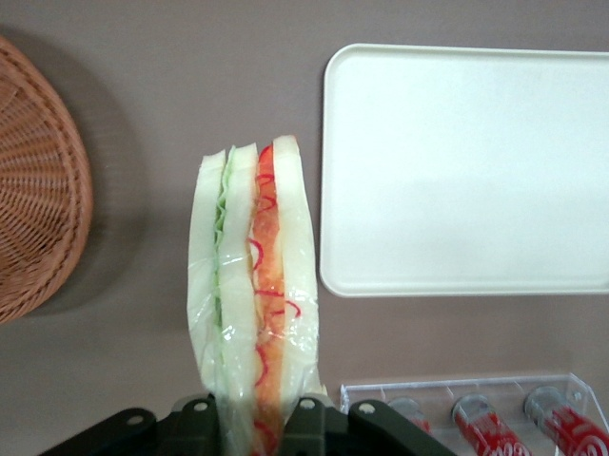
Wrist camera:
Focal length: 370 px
The distance of the reddish-brown wicker basket at (33,190) from the cream tray at (466,171) is about 45.3 cm.
The distance of the spot at (263,359) from the sandwich at (252,286) is about 2.5 cm.
The distance of the spot at (445,235) from the spot at (74,305) is about 42.8 cm.
The distance of the spot at (295,31) from the spot at (530,425) is about 56.0 cm.
